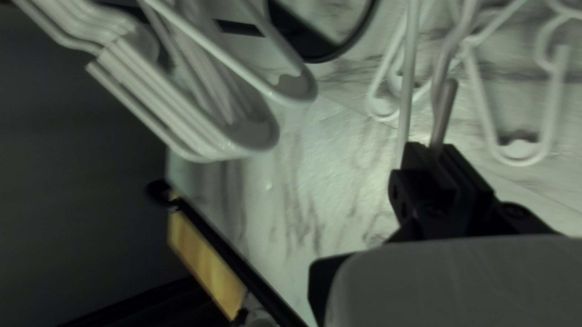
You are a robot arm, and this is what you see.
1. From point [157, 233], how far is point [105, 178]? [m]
0.216 m.
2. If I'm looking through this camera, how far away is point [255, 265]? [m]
0.545 m.
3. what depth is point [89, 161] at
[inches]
27.6 in.
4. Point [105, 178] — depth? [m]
0.739 m.
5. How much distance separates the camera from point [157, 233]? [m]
0.888 m.
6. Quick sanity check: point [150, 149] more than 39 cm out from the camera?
Yes.
